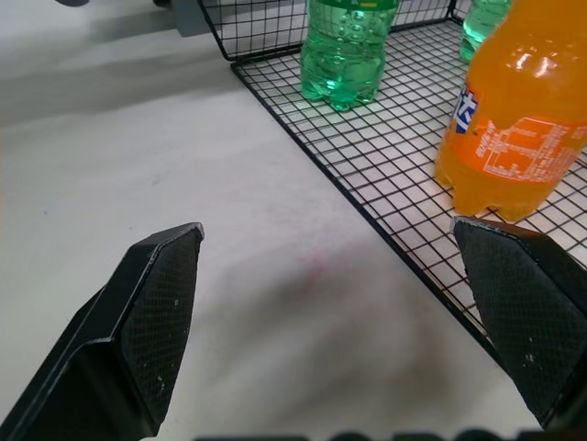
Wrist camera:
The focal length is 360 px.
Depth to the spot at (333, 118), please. 261 mm
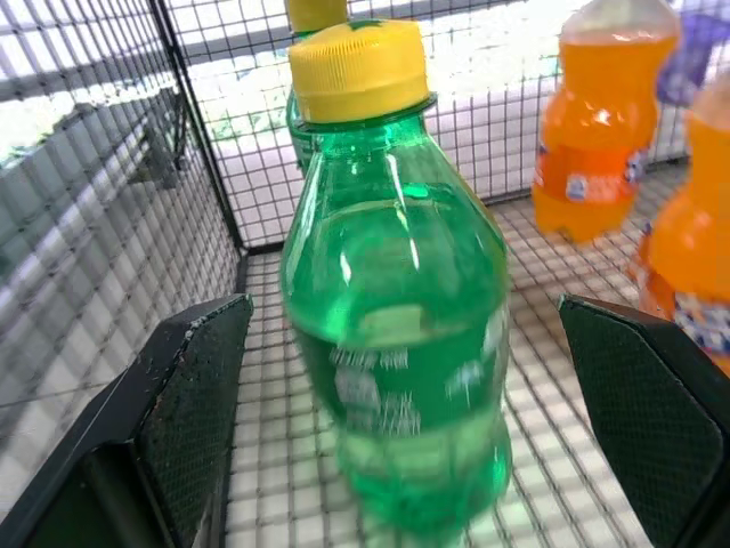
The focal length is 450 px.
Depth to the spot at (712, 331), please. 154 mm
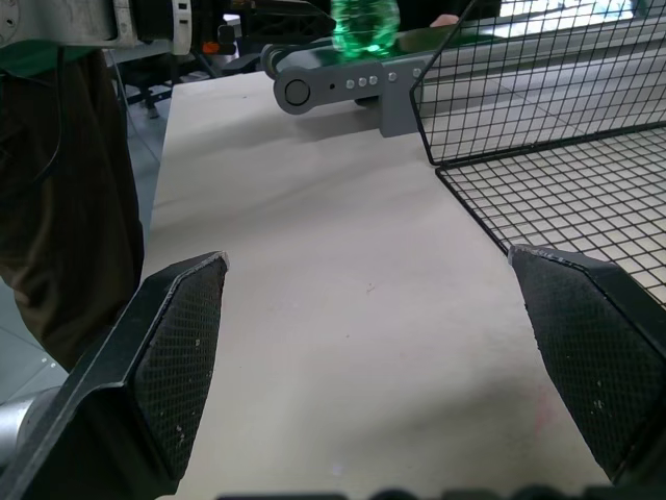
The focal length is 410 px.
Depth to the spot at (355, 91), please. 361 mm
